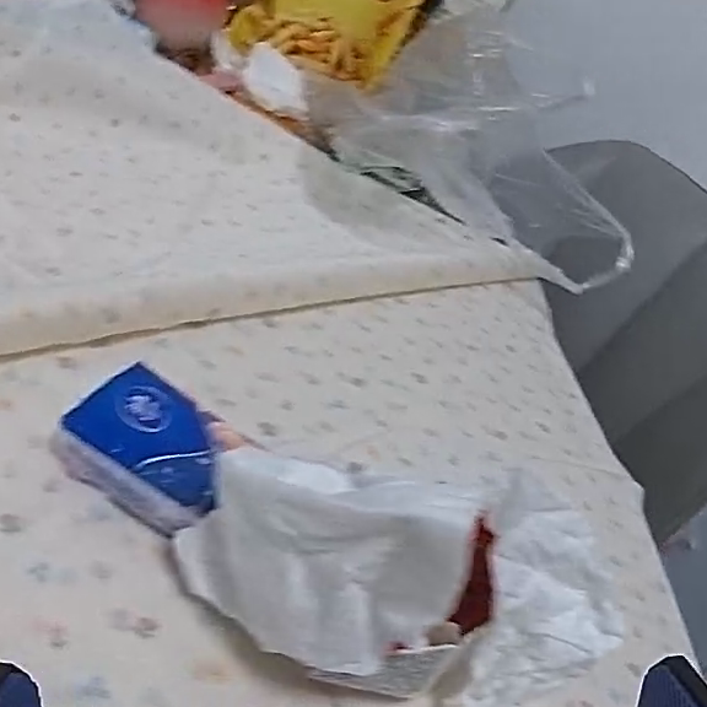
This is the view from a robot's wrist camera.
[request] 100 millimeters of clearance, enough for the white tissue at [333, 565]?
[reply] yes
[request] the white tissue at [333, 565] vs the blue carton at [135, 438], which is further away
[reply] the blue carton
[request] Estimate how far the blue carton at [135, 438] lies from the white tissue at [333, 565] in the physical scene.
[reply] 91 millimeters
